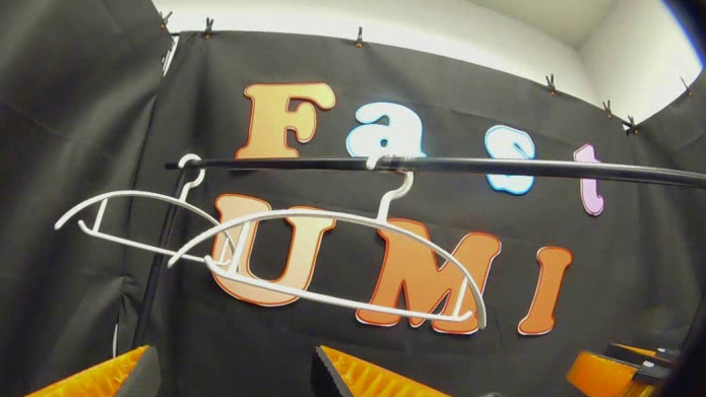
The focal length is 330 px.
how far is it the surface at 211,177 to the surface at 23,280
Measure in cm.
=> around 58.4 centimetres
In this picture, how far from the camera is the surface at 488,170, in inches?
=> around 12.6 inches
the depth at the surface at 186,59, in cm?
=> around 92.0 centimetres
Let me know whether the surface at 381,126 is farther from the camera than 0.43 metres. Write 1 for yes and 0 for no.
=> 1
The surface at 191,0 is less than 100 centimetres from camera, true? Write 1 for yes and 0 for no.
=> 0
